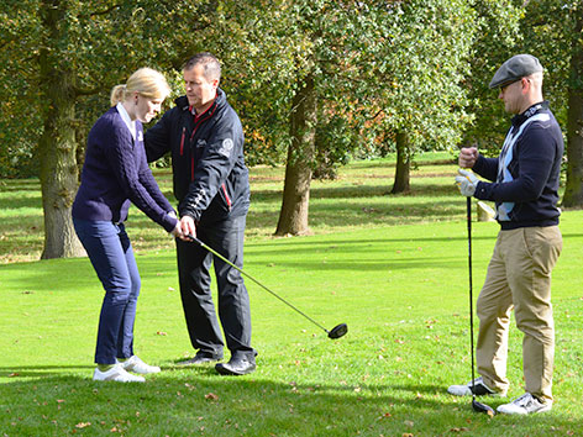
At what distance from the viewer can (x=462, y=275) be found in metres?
12.2

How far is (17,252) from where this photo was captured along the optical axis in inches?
826

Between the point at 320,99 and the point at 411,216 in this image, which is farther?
the point at 411,216

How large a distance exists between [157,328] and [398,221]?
1883cm

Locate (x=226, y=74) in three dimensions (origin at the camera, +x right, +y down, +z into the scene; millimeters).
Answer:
(-1411, -3130, 17278)

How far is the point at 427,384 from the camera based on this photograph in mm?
5998

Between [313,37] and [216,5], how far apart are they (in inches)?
106

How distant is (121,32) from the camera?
16.2 metres

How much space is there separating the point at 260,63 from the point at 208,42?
47.1 inches

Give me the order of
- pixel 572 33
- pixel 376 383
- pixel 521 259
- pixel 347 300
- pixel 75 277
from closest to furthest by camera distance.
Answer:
pixel 521 259 → pixel 376 383 → pixel 347 300 → pixel 75 277 → pixel 572 33

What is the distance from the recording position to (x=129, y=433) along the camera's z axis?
189 inches

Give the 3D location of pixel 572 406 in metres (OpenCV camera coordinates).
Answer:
(1.87, 1.26, 5.37)

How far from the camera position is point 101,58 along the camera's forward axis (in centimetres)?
1599

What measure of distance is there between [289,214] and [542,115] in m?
17.1

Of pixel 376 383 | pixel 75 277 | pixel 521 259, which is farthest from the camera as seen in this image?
pixel 75 277

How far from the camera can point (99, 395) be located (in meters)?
5.47

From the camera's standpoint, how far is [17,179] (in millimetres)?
55734

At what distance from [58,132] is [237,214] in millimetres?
12492

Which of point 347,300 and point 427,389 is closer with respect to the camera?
point 427,389

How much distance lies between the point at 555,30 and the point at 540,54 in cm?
102

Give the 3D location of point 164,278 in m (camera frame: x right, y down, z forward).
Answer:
(-1.97, 0.93, 12.31)

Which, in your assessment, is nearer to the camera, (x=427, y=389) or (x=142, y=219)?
(x=427, y=389)

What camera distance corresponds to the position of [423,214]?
29.0m
